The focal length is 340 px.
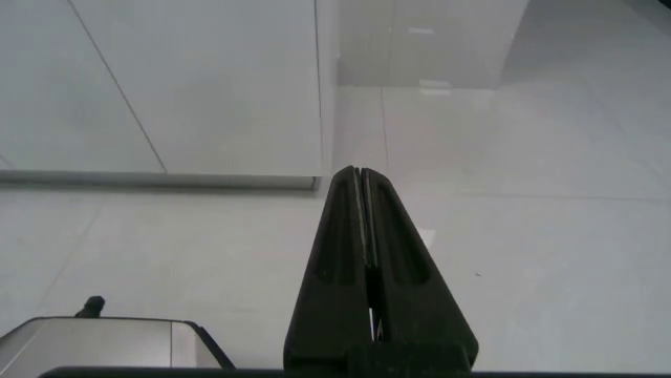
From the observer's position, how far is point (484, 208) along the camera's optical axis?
0.842 meters

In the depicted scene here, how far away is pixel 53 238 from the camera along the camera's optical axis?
0.785m

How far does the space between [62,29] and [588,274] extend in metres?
1.090

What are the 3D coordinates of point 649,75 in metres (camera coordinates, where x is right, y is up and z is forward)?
(1.113, 0.407, 1.200)

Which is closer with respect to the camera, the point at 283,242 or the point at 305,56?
the point at 305,56

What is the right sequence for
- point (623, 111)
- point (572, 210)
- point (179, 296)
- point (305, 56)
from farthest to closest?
point (623, 111) → point (572, 210) → point (179, 296) → point (305, 56)

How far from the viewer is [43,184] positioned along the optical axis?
2.920ft

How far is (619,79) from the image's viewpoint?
3.888 feet

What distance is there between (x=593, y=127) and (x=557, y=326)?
680 millimetres

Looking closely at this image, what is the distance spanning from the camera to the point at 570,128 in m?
1.022

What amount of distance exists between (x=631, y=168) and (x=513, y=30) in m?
0.528

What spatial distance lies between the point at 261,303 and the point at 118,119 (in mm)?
464

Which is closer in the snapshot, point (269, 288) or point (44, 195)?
point (269, 288)

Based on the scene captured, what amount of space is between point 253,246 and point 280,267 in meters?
0.084

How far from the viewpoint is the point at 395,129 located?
1.029m

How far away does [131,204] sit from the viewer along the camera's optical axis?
84.3 centimetres

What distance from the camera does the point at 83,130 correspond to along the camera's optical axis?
0.693 m

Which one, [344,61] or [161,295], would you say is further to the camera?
[344,61]

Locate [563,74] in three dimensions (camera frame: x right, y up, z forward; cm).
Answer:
(81.5, 41.3, 120.9)

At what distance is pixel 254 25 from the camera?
52.7 centimetres

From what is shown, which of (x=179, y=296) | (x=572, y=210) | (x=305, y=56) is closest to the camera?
(x=305, y=56)

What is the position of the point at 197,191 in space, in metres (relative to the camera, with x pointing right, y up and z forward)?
(-0.350, -0.006, 0.864)

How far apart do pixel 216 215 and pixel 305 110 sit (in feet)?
1.169
